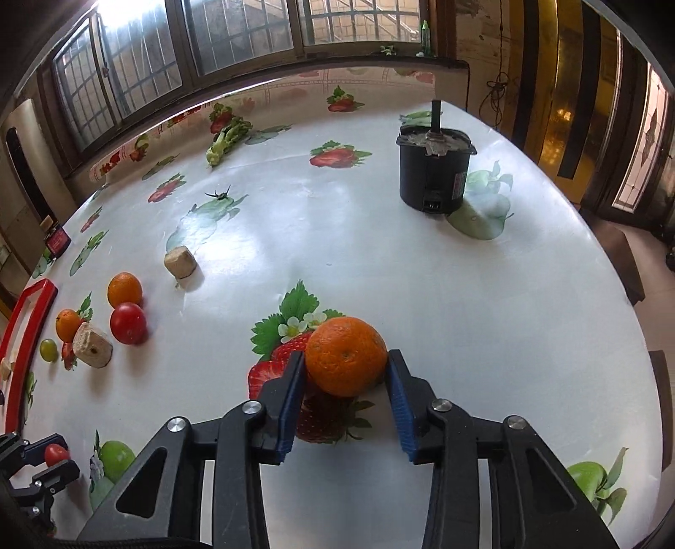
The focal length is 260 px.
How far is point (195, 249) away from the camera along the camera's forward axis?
206 mm

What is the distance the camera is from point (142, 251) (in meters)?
0.22

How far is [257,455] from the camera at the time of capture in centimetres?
6.4

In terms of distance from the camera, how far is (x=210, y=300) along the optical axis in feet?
0.55

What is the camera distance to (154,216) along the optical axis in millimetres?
263

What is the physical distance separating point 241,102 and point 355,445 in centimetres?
62.2

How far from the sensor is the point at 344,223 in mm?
202

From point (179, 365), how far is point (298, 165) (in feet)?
0.81

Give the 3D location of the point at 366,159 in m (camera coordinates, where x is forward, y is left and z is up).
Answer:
(0.272, -0.025, 0.151)

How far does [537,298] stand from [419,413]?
12.1 centimetres

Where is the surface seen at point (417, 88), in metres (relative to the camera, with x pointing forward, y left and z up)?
(0.421, -0.157, 0.437)

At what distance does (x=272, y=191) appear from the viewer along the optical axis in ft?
0.81

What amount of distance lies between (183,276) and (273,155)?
21.8 centimetres

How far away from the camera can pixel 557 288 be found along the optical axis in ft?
0.43

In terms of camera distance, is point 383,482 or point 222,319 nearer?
point 383,482

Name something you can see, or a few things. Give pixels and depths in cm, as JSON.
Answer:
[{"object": "orange", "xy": [346, 356], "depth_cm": 10.5}, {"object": "black pot", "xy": [435, 173], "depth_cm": 17.1}]

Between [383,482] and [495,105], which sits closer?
[383,482]

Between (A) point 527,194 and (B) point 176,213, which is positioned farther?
(B) point 176,213
